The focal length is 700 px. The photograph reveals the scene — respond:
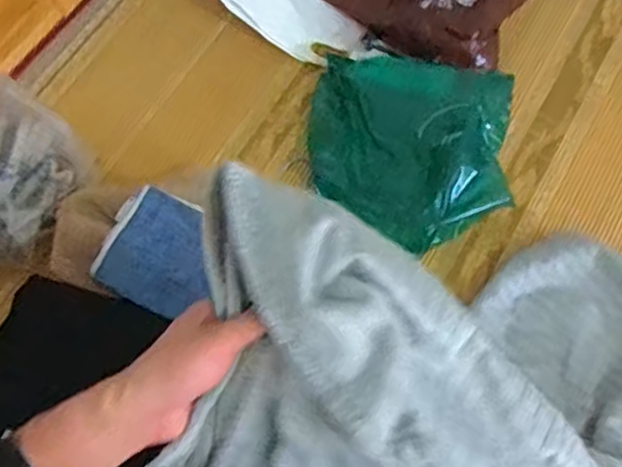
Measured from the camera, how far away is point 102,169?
1225mm

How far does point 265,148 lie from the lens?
126.8 centimetres

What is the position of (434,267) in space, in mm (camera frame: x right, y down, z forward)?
(208, 59, 1154)

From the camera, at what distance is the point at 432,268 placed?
1.154 metres

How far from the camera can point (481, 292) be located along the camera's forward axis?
110.1cm

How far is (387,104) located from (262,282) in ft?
2.729

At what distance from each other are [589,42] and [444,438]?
1091mm

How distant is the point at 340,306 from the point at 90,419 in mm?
172

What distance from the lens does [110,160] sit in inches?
49.22

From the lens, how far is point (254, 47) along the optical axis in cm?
135.6

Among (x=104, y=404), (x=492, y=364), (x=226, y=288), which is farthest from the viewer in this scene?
(x=492, y=364)

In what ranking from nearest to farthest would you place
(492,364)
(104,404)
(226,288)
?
1. (104,404)
2. (226,288)
3. (492,364)

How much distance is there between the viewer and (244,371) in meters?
0.467

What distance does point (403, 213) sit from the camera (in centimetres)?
109.0

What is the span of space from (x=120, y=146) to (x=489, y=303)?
702 mm

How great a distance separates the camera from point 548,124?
128.0 cm

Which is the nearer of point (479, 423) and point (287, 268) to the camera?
point (287, 268)

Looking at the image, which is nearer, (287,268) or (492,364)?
(287,268)

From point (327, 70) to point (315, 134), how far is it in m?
0.157

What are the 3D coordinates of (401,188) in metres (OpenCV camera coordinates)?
(0.146, -0.068, 1.111)

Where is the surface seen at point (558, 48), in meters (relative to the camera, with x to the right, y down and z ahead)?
(0.477, -0.350, 1.353)

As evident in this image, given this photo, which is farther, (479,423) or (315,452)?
(479,423)

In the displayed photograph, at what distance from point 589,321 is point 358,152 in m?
0.455
